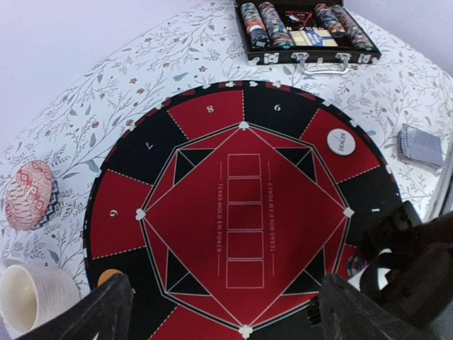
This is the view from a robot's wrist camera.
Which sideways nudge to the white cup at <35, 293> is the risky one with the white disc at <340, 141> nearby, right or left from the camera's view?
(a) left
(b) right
(b)
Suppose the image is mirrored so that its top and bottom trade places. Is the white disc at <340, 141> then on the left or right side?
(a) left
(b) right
(b)
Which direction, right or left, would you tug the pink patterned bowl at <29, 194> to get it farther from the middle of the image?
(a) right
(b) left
(b)
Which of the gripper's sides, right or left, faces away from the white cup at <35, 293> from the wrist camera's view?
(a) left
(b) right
(b)
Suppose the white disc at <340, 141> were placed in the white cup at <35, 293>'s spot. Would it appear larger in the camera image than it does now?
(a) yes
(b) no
(a)
